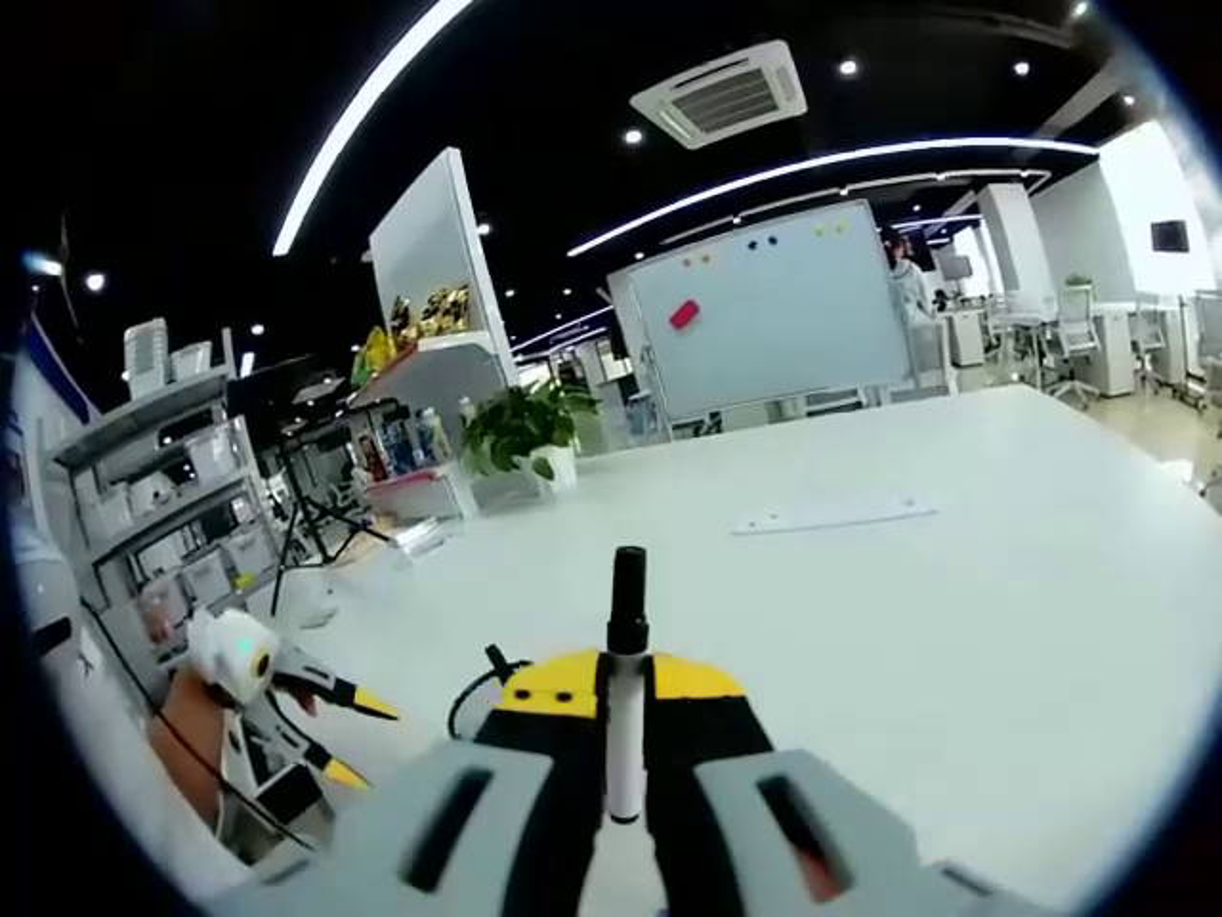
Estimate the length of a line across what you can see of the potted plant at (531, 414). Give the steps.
Actual size: about 22.1 cm
Edge pixels: (517, 468), (539, 385)
Size in the image = sqrt((539 - 517)^2 + (468 - 385)^2) = 86 px
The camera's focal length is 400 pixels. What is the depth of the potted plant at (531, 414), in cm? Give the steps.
Distance from the camera = focal length * actual size / size in the image = 400 * 22.1 / 86 = 102.8 cm
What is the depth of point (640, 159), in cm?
279.5
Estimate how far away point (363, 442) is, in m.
1.348
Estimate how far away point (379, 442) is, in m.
1.332
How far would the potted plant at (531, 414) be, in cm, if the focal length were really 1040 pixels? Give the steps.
Distance from the camera = focal length * actual size / size in the image = 1040 * 22.1 / 86 = 267.3 cm
